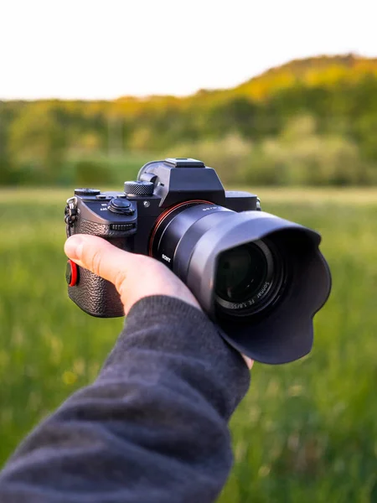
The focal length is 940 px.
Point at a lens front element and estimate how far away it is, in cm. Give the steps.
Pixel: (245, 278)
Endpoints: (234, 314), (257, 241)
Size in the image = √((257 - 234)² + (314 - 241)²) = 77 px
True size ≈ 4.0 cm
Distance = focal length × true size / size in the image = 940 × 4.0 / 77 = 48.8 cm
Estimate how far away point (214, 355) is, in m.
0.403
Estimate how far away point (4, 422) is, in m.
0.691
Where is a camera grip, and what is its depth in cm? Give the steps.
Pixel: (93, 283)
Endpoints: (96, 223), (98, 317)
Size in the image = √((98 - 96)² + (317 - 223)²) = 94 px
True size ≈ 5.2 cm
Distance = focal length × true size / size in the image = 940 × 5.2 / 94 = 52.0 cm
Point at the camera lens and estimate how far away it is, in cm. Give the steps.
Pixel: (232, 267)
Endpoints: (160, 218), (276, 298)
Size in the image = √((276 - 160)² + (298 - 218)²) = 141 px
True size ≈ 7.3 cm
Distance = focal length × true size / size in the image = 940 × 7.3 / 141 = 48.7 cm
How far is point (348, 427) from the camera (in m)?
0.716
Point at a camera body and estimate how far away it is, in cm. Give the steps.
Pixel: (141, 220)
Endpoints: (67, 274), (211, 168)
Size in the image = √((211 - 67)² + (274 - 168)²) = 179 px
True size ≈ 10.2 cm
Distance = focal length × true size / size in the image = 940 × 10.2 / 179 = 53.6 cm
